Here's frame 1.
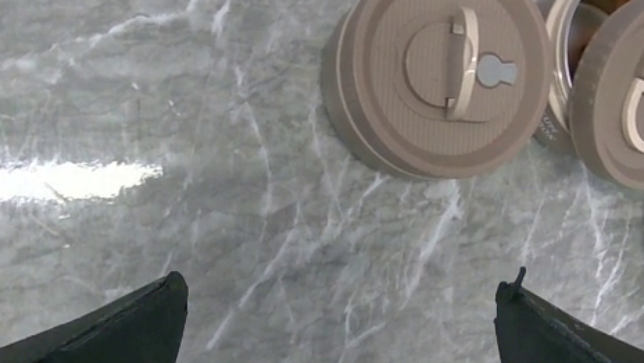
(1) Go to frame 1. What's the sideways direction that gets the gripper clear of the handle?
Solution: left
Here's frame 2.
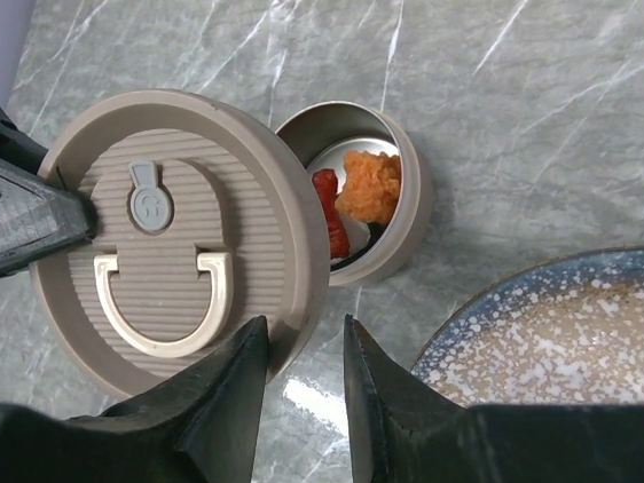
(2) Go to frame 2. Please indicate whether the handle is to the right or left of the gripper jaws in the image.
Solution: left
